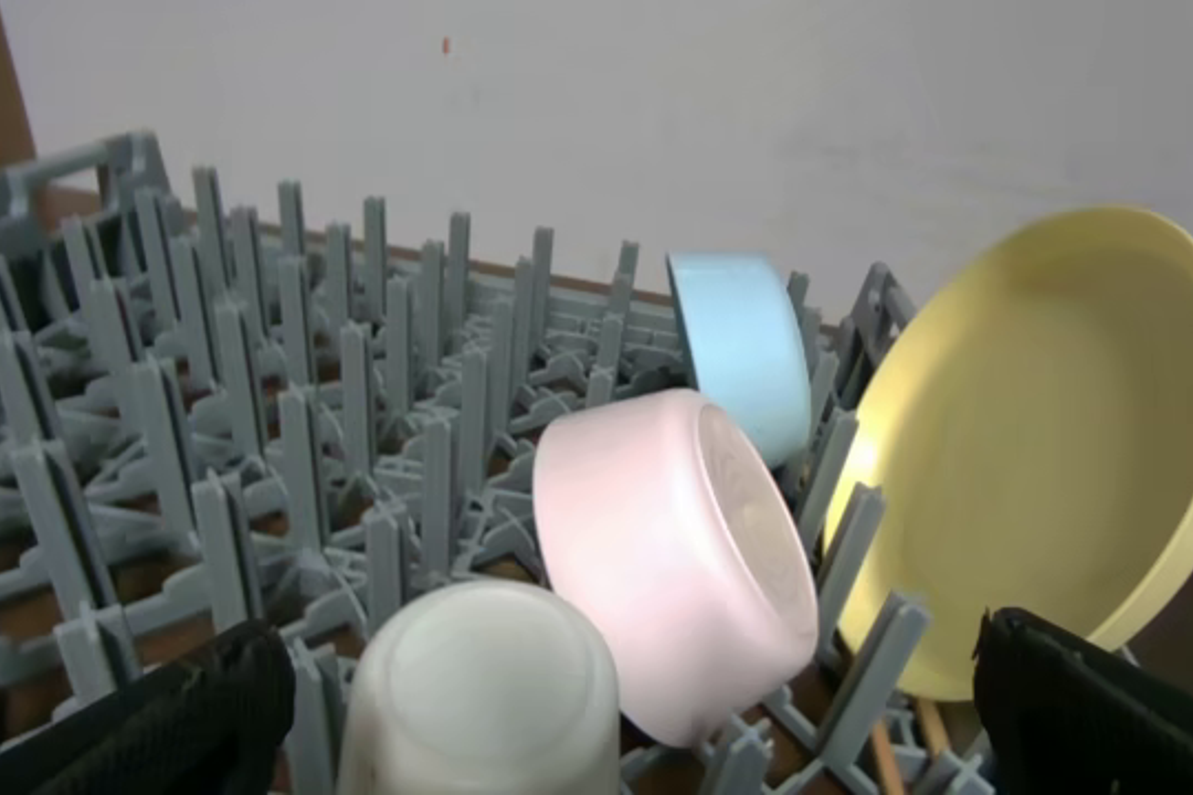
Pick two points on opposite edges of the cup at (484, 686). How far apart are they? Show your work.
Physical span ≈ 5.6 cm
Edge pixels: (352, 686), (617, 686)
Span in pixels = 617 − 352 = 265 px
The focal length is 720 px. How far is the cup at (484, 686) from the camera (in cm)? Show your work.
Distance = focal length × physical span ÷ span in pixels = 720 × 5.6 ÷ 265 = 15.2 cm
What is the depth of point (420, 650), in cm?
15.5
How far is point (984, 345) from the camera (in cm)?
30.7
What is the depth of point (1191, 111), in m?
0.514
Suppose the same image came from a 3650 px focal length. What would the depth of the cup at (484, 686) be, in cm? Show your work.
Distance = focal length × physical span ÷ span in pixels = 3650 × 5.6 ÷ 265 = 77.1 cm
